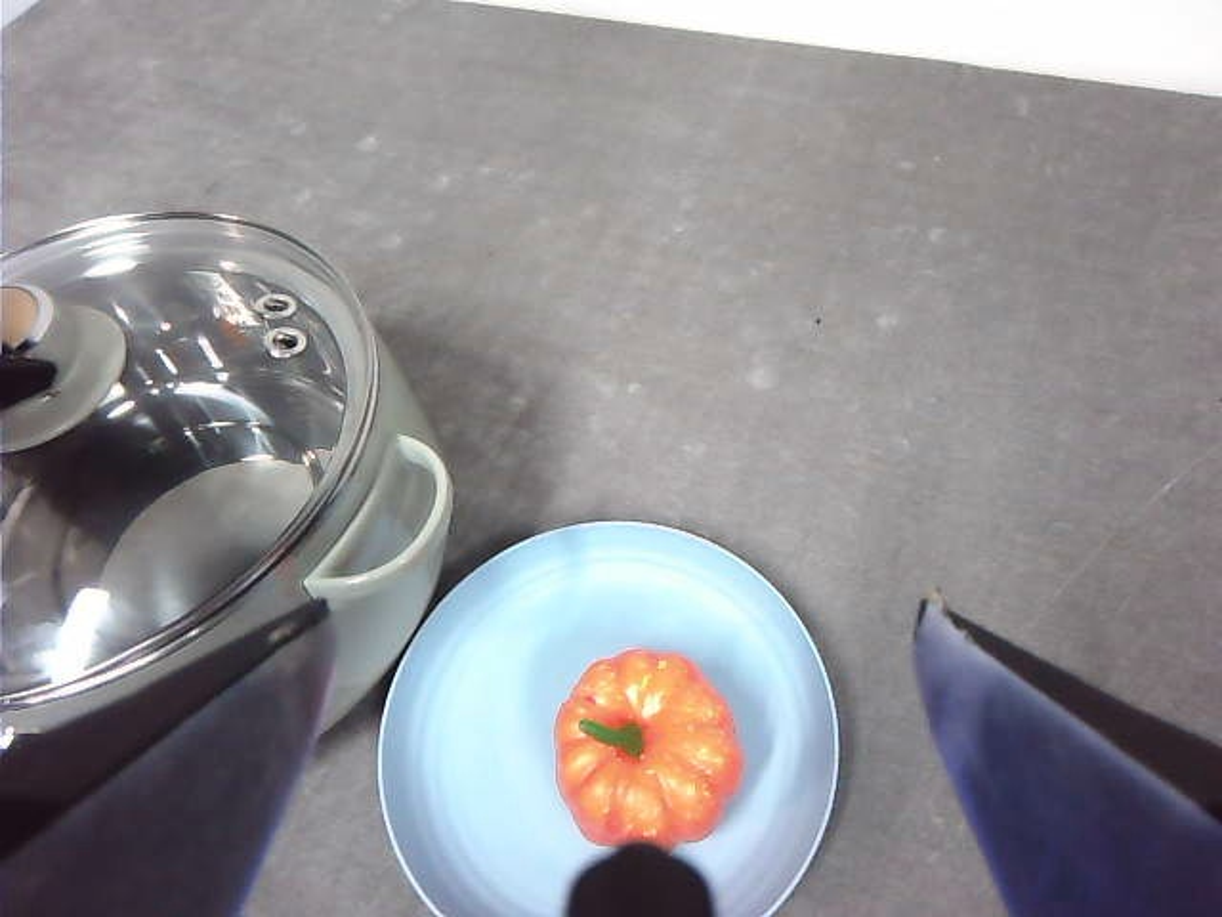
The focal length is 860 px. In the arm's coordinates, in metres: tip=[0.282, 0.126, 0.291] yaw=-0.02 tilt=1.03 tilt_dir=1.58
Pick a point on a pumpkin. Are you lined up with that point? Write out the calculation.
Pumpkin: pixel (648, 747)
Going straight down, the gripper lands: below the image
Gap right in the image ~ 0.002 m
Gap up in the image ~ 0.055 m
Image right, in the arm's axes = (cos(yaw), sin(yaw)) = (cos(-0.02), sin(-0.02)) = (1.000, -0.020)
Image up, in the arm's axes = (-sin(yaw), cos(yaw)) = (0.020, 1.000)
Move = gap right * image right + gap up * image up = 0.002 * (1.000, -0.020) + 0.055 * (0.020, 1.000) = (0.003, 0.055) m
Target = tip + move = (0.282, 0.126) + (0.003, 0.055) = (0.285, 0.181) m
Length of the move = sqrt(0.003**2 + 0.055**2) = 0.055 m
Lined up (within 0.02 m)? 0.055 >= 0.02, so no
